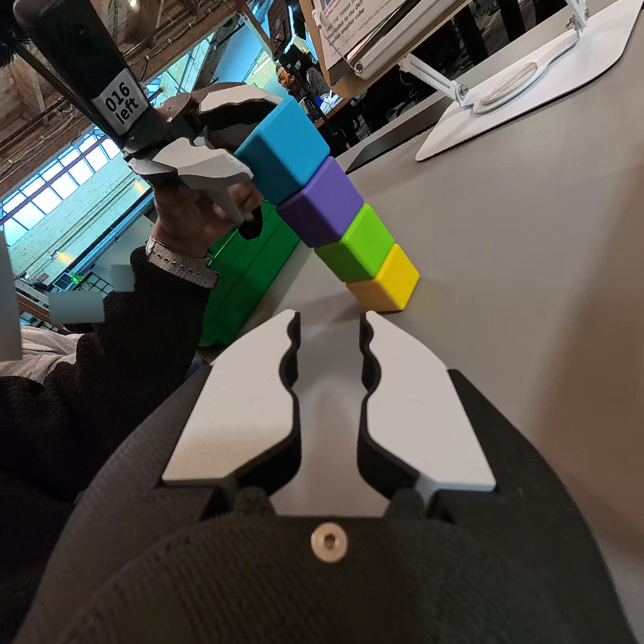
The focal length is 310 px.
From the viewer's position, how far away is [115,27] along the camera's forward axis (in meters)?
4.791

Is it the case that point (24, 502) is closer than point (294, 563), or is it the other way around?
point (294, 563)

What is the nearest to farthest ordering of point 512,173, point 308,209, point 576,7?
point 308,209, point 512,173, point 576,7

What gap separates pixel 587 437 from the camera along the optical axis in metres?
0.124

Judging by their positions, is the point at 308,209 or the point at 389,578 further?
the point at 308,209

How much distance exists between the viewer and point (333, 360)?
28.3cm

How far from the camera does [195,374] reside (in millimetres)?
92

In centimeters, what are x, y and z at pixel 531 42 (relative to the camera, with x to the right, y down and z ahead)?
(30.6, -40.5, 44.6)

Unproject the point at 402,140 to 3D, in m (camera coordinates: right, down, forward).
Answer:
(0.152, -0.334, 0.569)

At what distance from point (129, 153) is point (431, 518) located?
1.025 ft

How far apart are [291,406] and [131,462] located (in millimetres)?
37

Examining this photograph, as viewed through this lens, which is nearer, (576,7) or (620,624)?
(620,624)

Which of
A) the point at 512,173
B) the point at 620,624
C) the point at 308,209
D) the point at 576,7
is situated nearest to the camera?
the point at 620,624

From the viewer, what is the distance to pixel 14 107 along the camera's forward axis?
465.2cm

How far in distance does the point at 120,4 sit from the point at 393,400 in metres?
7.141

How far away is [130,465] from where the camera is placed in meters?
0.066

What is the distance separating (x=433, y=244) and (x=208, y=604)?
0.986 feet

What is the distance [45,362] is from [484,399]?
1.118 m

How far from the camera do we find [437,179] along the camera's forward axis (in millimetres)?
373

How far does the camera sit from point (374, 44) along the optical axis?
0.347 meters

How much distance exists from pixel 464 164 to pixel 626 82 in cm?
13.6

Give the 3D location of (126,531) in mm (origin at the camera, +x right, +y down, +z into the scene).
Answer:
(-35, 38, 55)

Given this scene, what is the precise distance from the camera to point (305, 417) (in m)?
0.258
